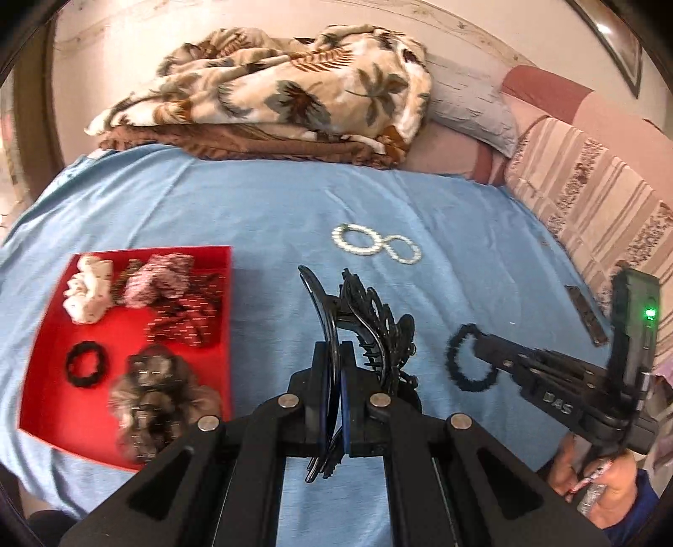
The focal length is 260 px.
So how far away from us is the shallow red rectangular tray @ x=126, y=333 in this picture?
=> 19.9 centimeters.
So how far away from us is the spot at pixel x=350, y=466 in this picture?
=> 17.0 centimeters.
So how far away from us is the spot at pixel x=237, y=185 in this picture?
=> 42.7 centimeters.
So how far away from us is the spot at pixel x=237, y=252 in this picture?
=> 31.4 centimeters.
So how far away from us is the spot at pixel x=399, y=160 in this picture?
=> 59.9 centimeters.
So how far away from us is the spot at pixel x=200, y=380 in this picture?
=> 19.5 centimeters.
